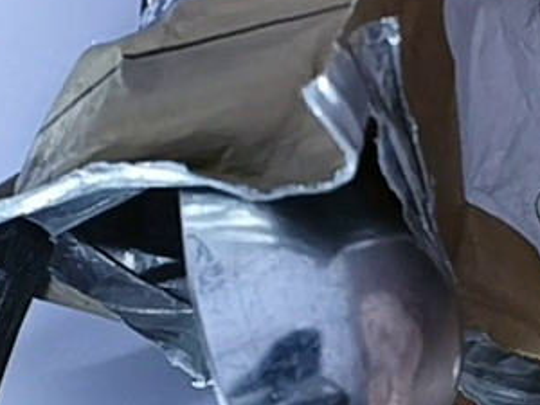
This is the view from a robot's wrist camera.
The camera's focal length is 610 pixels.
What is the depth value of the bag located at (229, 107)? 100mm
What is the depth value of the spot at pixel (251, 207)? 91mm
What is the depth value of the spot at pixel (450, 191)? 98mm
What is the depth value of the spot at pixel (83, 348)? 607mm
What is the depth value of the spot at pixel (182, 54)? 112mm
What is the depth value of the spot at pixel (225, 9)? 114mm
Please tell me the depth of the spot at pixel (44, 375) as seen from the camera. 602mm
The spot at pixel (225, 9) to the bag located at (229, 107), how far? 26mm
